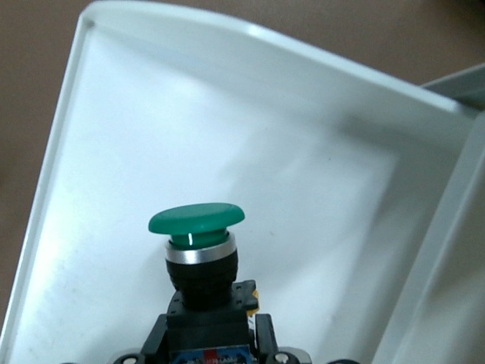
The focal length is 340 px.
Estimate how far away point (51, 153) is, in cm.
19.0
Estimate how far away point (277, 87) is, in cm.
19.7
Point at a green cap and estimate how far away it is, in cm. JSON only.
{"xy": [195, 226], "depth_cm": 12.8}
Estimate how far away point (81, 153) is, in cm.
19.3
